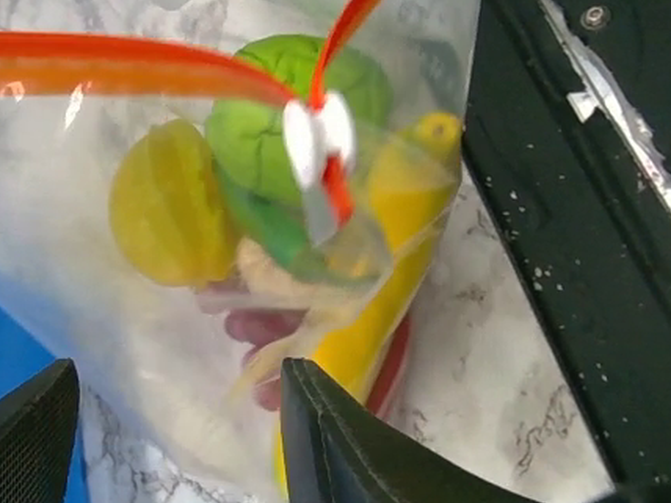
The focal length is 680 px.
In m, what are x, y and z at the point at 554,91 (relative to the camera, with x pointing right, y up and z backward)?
(0.101, 0.076, -0.351)

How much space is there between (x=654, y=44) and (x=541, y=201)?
0.272ft

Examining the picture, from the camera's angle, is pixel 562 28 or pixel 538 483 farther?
pixel 562 28

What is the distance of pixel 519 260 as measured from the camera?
333 millimetres

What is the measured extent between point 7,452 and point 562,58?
1.081ft

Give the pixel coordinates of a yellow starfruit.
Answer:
(166, 206)

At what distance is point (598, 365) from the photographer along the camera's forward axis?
1.002 feet

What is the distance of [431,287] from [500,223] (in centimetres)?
4.4

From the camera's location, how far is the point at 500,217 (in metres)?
0.343

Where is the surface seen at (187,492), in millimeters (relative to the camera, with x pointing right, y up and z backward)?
(-81, -132, -358)

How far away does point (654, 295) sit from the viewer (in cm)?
30.6

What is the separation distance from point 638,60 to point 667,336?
0.411ft

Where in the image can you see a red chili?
[395, 367]

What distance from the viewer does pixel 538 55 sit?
1.179 ft

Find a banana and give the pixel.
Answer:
[386,298]

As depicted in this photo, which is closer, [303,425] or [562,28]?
[303,425]

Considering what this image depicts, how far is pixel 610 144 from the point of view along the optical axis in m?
0.332

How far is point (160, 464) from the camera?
0.370 m

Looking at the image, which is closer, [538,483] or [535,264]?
[538,483]

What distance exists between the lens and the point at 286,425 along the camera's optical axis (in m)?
0.137
